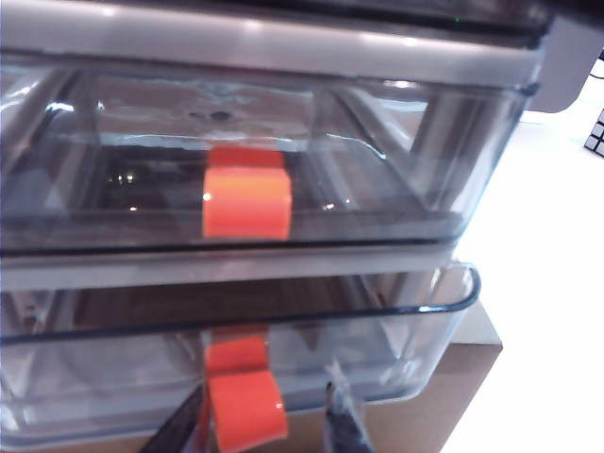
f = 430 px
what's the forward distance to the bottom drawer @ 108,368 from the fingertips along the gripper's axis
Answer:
2.2 centimeters
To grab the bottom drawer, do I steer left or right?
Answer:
left
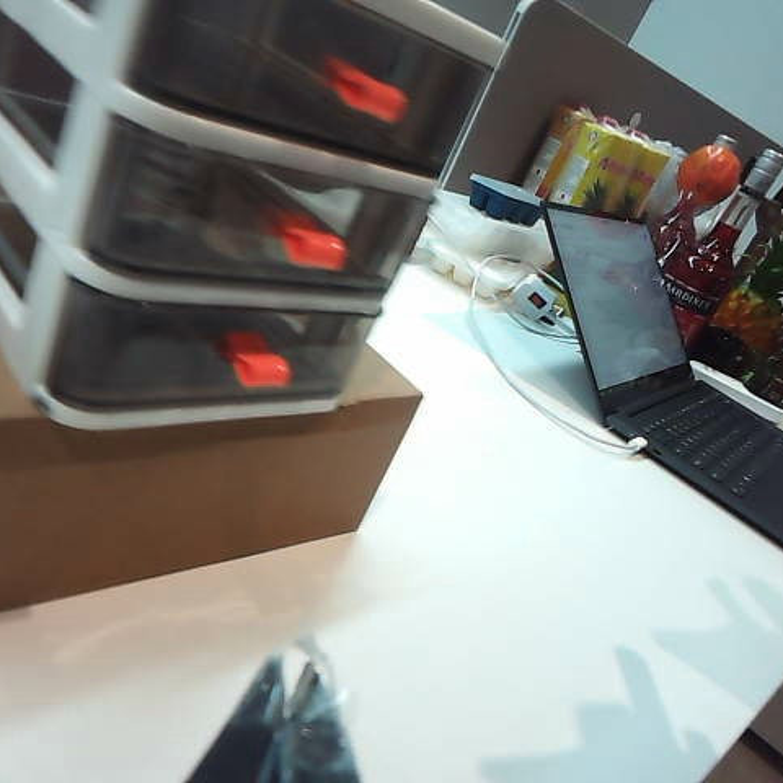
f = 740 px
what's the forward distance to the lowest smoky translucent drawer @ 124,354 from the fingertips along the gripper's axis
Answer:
15.4 centimeters
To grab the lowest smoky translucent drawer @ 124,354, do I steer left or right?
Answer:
left
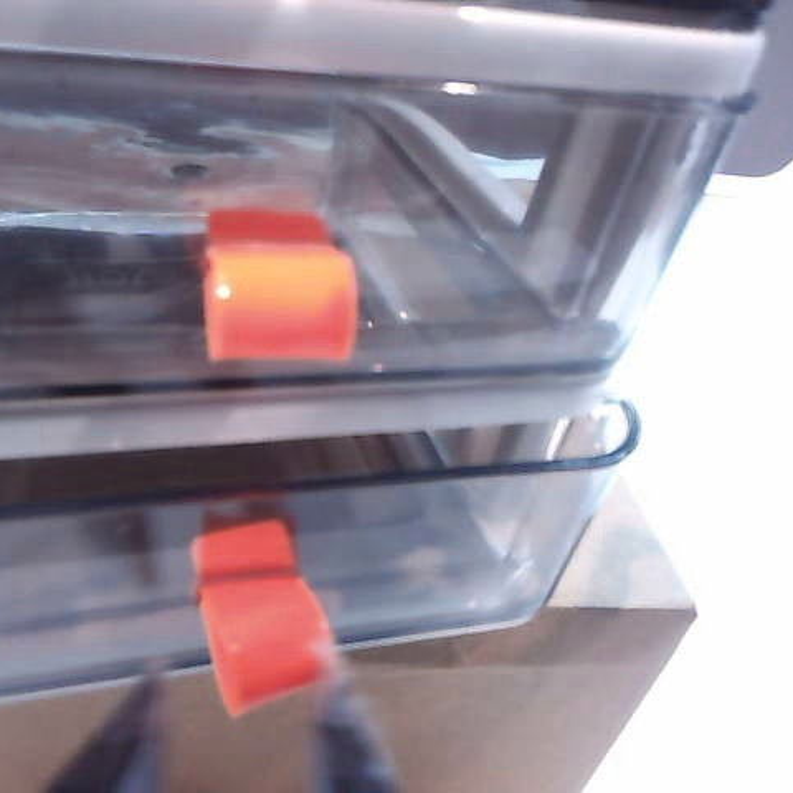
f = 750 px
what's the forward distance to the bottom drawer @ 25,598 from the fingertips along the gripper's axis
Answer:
2.2 centimeters
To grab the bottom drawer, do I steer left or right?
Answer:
left
